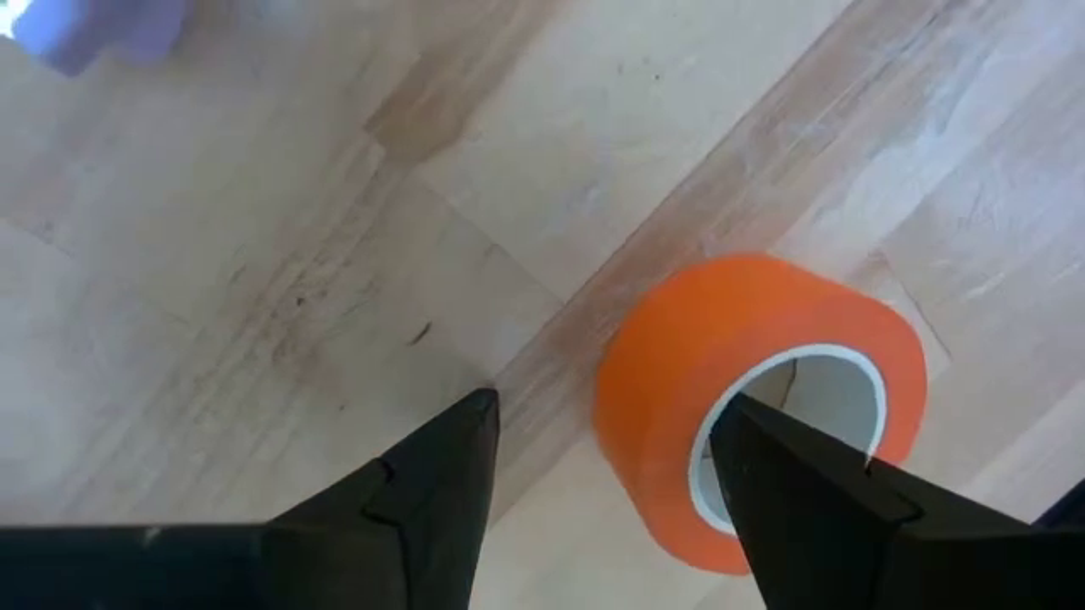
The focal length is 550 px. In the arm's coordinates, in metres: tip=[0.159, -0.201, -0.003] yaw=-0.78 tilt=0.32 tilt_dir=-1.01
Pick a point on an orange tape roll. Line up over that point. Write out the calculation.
Orange tape roll: pixel (658, 382)
Going straight down, the gripper lands at: (597, 406)
Gap right in the image ≈ 0.004 m
Gap up in the image ≈ 0.013 m
Image right, in the arm's axes = (cos(yaw), sin(yaw)) = (cos(-0.78), sin(-0.78)) = (0.711, -0.703)
Image up, in the arm's axes = (-sin(yaw), cos(yaw)) = (0.703, 0.711)
Move = gap right × image right + gap up × image up = 0.004 × (0.711, -0.703) + 0.013 × (0.703, 0.711) = (0.012, 0.006) m
Target = tip + move = (0.159, -0.201) + (0.012, 0.006) = (0.171, -0.195) m
Length of the move = √(0.012² + 0.006²) = 0.013 m
Lined up already (within 0.02 m)? 0.013 < 0.02, so yes
